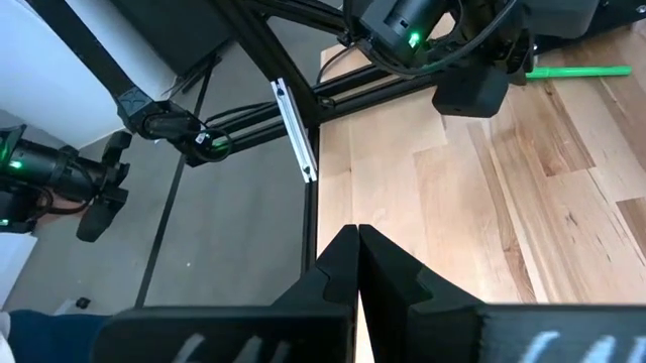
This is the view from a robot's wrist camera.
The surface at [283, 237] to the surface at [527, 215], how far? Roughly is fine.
1.3 m
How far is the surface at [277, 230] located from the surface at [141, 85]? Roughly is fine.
Approximately 2.0 m.
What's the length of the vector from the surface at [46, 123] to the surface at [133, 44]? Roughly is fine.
Close to 1.2 m.
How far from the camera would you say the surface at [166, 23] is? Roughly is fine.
2.5 m.
